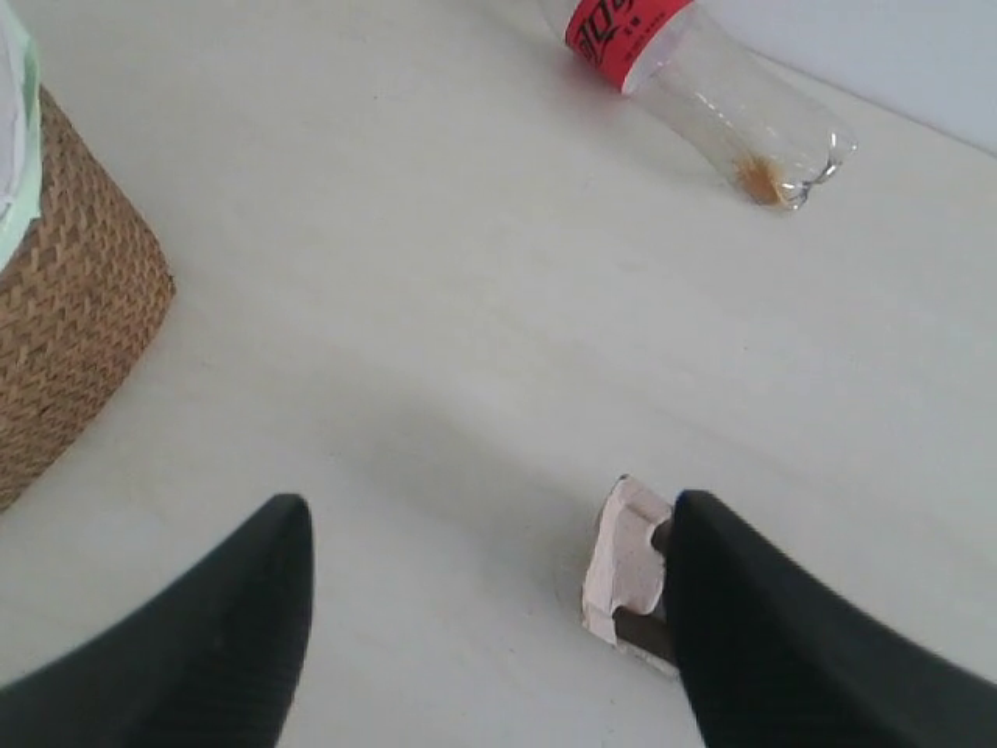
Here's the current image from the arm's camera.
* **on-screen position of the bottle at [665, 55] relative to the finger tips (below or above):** Above.
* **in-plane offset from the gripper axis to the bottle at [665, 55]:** Right 10.9 cm and up 7.2 cm.
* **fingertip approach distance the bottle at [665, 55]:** 40.6 cm.
